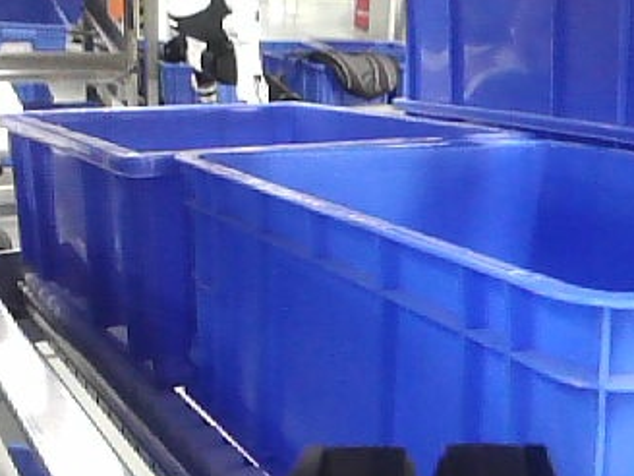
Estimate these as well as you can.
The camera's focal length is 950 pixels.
What's the camera's distance to the spot at pixel (406,76)?
Answer: Roughly 115.9 centimetres
What's the camera's distance to the spot at pixel (607,397)?
Answer: Roughly 30.2 centimetres
What's the camera's distance to the spot at pixel (327,416)?
Answer: Roughly 48.6 centimetres
What's the camera's distance to the spot at pixel (265,442)?
Answer: Roughly 56.4 centimetres
What's the camera's distance to the spot at pixel (633,416)?
Answer: Roughly 30.9 centimetres
What's the camera's distance to the spot at pixel (416,153)?
Answer: Roughly 74.5 centimetres
